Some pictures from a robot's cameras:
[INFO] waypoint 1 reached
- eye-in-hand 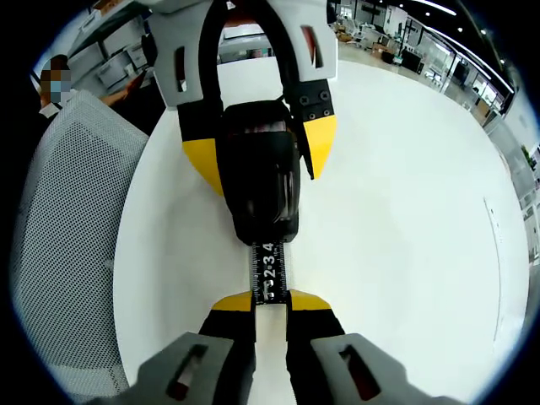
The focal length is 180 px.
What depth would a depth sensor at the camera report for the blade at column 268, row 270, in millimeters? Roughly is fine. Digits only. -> 121
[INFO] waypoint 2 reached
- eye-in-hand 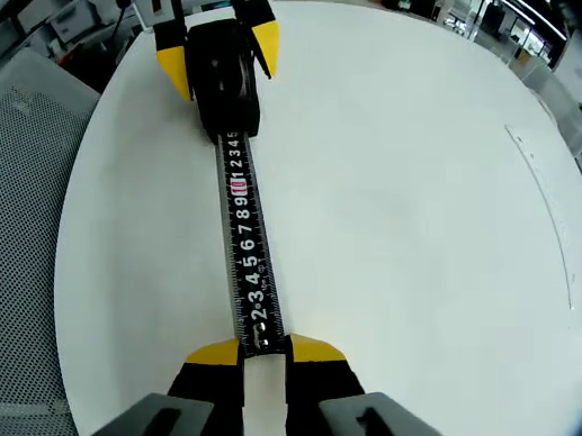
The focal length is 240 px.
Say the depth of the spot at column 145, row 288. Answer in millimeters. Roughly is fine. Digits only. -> 128
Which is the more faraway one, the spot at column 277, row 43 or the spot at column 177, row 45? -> spot at column 277, row 43
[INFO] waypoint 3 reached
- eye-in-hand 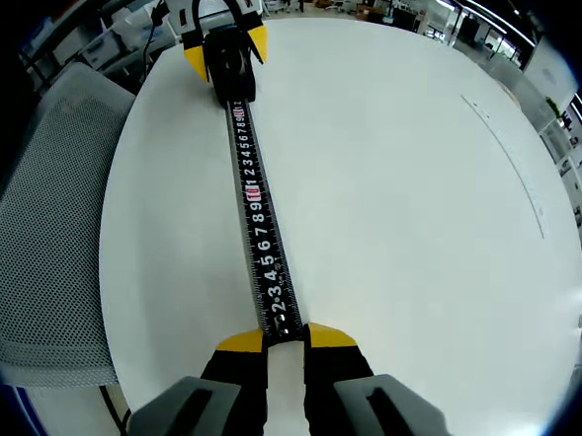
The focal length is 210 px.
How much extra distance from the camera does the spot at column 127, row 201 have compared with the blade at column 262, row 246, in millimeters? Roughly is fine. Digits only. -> 32
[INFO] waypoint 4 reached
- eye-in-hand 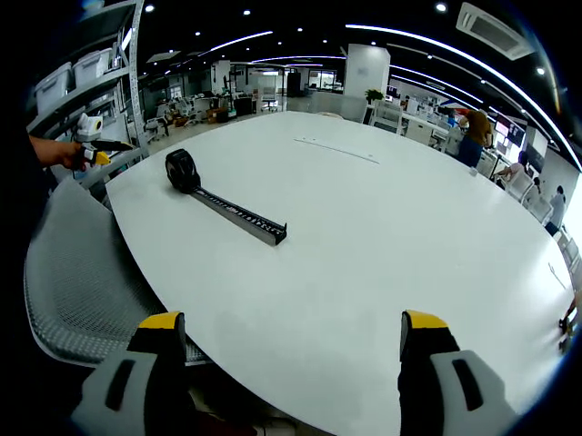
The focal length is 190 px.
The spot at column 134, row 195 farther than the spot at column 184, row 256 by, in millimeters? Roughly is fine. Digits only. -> 117
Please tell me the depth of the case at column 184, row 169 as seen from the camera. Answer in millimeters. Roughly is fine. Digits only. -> 324
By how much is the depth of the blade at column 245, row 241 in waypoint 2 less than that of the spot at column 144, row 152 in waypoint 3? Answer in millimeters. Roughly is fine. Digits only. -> 52
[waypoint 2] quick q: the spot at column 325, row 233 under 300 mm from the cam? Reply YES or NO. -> YES
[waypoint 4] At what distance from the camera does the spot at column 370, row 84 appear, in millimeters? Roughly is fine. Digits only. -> 4011
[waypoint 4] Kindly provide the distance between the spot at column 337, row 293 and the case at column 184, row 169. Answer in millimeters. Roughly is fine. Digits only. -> 347
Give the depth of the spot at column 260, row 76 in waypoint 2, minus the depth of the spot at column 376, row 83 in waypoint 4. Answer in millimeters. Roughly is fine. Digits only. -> -3683
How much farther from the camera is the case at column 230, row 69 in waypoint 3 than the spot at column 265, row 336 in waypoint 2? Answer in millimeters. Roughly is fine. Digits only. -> 49
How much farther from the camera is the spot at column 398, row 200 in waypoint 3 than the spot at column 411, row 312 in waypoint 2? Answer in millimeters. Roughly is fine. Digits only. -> 24
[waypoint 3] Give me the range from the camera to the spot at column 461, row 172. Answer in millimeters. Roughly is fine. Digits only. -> 170
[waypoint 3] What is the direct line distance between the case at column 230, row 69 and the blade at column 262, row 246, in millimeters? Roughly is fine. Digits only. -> 171
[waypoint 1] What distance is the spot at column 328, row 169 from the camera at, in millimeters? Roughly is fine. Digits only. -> 168
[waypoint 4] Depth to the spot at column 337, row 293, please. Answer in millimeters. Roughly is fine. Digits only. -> 209
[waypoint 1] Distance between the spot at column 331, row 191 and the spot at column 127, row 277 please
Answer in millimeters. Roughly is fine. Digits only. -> 223
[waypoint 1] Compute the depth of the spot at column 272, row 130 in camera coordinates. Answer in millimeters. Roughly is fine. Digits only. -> 82
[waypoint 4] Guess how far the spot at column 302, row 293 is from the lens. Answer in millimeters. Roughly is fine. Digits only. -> 210
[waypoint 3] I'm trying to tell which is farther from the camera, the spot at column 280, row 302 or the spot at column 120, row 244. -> spot at column 120, row 244
